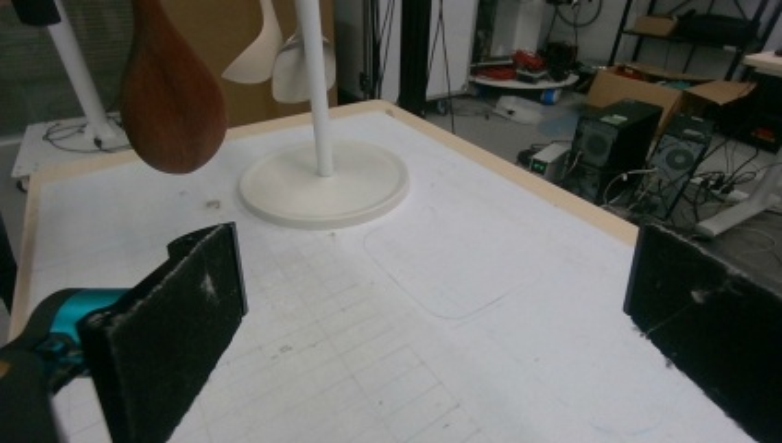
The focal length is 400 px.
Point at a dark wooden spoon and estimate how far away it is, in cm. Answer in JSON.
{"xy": [172, 106], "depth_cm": 25.7}
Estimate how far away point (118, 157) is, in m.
0.567
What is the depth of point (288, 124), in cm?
68.3
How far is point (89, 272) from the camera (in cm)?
36.9
